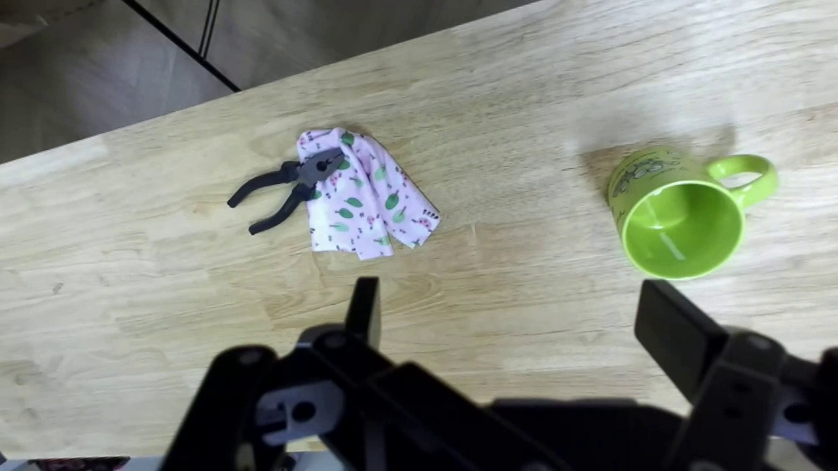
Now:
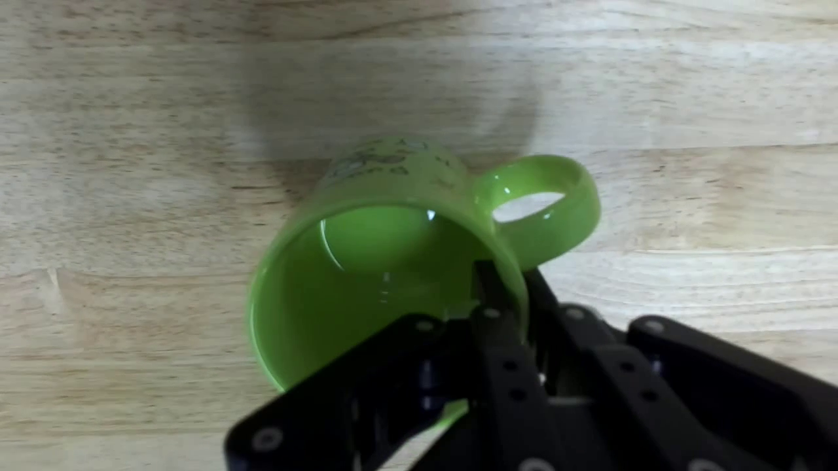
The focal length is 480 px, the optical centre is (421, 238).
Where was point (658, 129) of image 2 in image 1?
[806, 97]
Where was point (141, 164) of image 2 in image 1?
[518, 166]
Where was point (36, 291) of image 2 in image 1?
[464, 235]
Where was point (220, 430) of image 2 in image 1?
[551, 302]
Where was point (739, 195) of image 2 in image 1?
out of view
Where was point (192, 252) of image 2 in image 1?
[540, 205]
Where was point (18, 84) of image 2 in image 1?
[466, 140]
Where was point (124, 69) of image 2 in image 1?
[513, 124]
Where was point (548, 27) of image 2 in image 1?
[731, 60]
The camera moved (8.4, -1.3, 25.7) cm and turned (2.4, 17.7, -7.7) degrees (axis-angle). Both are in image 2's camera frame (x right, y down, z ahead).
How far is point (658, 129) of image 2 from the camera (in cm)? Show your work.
Match in image 1: (806, 97)
Lens distortion: small
Without the rotation = (806, 97) rotated by (-2.4, -17.7, 7.7) degrees = (614, 175)
Parallax in y = 175 - 129 = 46 px
Pixels from centre = 175 - 238 = -63 px
Depth = (focal length * move down - pixels from centre * move ahead) / parallax = (480 * (-1.3) - (-63) * 25.7) / 46 = (-624 - (-1619.1)) / 46 = 995.1 / 46 = 21.6 cm
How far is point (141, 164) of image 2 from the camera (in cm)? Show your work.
Match in image 1: (518, 166)
Lens distortion: small
Without the rotation = (518, 166) rotated by (-2.4, -17.7, 7.7) degrees = (376, 191)
Parallax in x = 376 - 141 = 235 px
Pixels from centre = 376 - 421 = -45 px
Depth = (focal length * move right - pixels from centre * move ahead) / parallax = (480 * 8.4 - (-45) * 25.7) / 235 = (4032 - (-1156.5)) / 235 = 5188.5 / 235 = 22.1 cm
